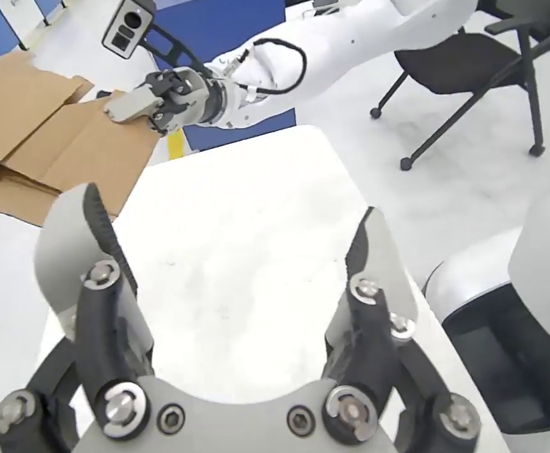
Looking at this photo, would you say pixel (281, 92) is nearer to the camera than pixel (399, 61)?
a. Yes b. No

a

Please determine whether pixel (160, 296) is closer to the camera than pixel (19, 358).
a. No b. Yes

b

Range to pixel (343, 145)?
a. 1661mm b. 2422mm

a

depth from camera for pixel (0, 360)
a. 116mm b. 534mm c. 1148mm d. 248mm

c

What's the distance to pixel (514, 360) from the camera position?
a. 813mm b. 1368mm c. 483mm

a

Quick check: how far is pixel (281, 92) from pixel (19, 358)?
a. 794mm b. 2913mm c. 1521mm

c

